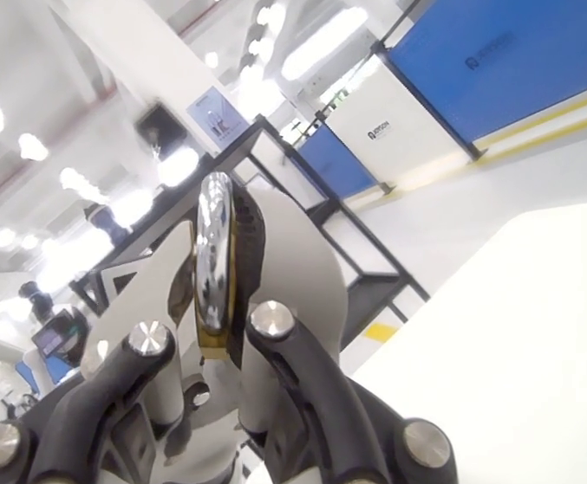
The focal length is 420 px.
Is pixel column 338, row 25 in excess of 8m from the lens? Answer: no
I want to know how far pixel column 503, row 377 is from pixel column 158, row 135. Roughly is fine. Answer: 3.0m
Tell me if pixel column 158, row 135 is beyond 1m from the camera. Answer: yes
